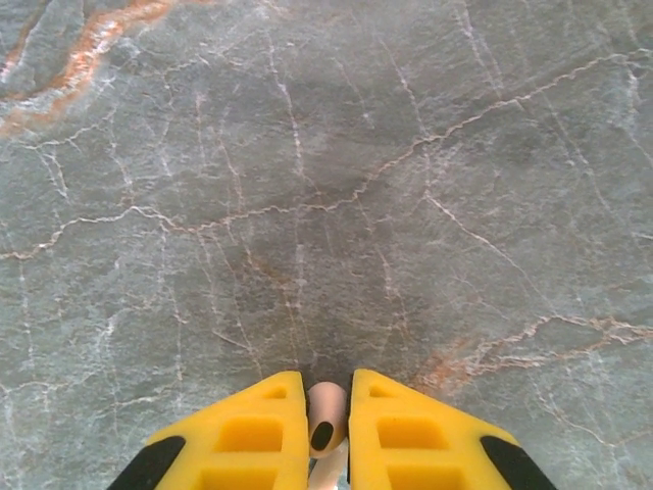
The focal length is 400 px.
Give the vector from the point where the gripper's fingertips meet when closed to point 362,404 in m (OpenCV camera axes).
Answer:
(0.006, -0.005, -0.020)

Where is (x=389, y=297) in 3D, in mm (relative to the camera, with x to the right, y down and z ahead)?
(14, 13, 95)

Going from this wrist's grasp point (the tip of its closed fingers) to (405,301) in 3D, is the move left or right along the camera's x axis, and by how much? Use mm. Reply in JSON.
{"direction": "right", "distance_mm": 18}

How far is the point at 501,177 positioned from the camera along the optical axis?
0.094m

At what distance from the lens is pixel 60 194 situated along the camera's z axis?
94mm

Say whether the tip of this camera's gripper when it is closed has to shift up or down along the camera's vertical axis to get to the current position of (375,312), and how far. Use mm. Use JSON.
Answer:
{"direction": "up", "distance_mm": 18}

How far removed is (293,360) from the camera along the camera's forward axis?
3.79 inches

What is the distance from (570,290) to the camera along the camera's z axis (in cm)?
9.5

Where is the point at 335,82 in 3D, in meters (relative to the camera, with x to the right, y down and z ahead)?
(0.001, -0.037, 0.093)

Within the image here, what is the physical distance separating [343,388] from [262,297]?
29 mm

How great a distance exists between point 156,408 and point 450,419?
70mm

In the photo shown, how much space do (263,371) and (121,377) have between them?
0.114 ft

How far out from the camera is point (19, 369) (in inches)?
3.79

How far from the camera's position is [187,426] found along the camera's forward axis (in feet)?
0.216

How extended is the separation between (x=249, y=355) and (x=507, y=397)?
0.209ft

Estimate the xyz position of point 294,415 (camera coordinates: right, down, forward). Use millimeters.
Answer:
(-6, 30, 69)

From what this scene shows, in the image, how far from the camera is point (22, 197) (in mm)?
94

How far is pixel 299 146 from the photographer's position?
0.093 m

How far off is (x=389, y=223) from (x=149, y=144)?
0.059 metres

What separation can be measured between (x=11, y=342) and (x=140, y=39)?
7.9 cm

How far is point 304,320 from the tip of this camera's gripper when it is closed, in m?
0.018

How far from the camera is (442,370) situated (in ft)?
0.316
